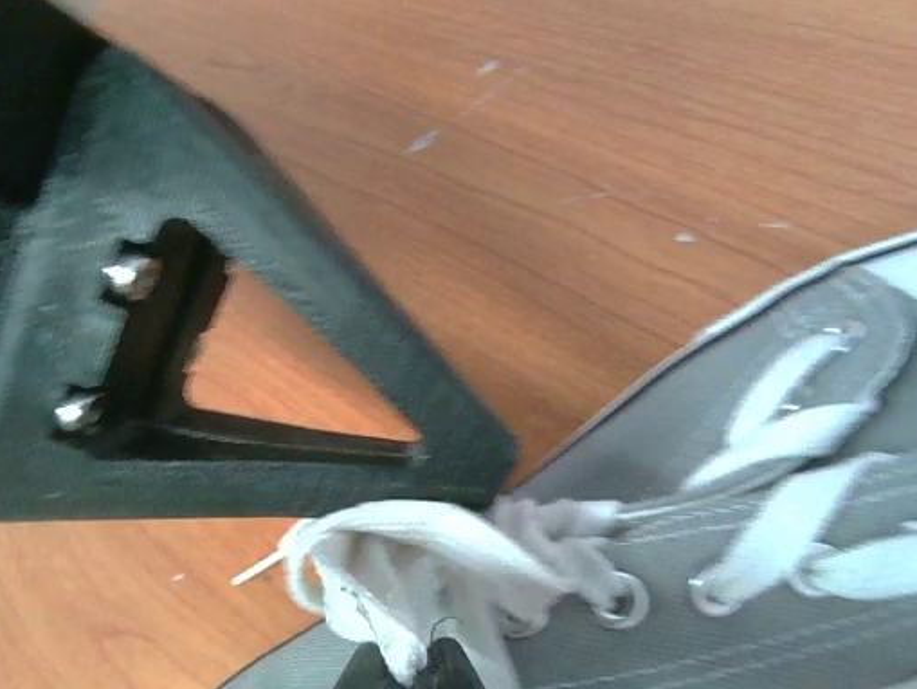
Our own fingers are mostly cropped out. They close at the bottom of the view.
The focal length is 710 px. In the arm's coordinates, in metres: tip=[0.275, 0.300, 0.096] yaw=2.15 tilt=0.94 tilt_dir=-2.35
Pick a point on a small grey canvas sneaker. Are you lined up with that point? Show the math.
Small grey canvas sneaker: pixel (735, 565)
Where the gripper would land, going straight down: (407, 678)
Error right in the picture ≈ 0.047 m
Error up in the picture ≈ 0.019 m
Picture right, in the arm's axes = (cos(yaw), sin(yaw)) = (cos(2.15), sin(2.15)) = (-0.547, 0.837)
Picture up, in the arm's axes = (-sin(yaw), cos(yaw)) = (-0.837, -0.547)
Move = error right · picture right + error up · picture up = 0.047 · (-0.547, 0.837) + 0.019 · (-0.837, -0.547) = (-0.042, 0.029) m
New position = tip + move = (0.275, 0.300) + (-0.042, 0.029) = (0.233, 0.329) m
Distance to move = √((-0.042)² + 0.029²) = 0.051 m
Lined up (within 0.02 m)? 0.051 ≥ 0.02, so no
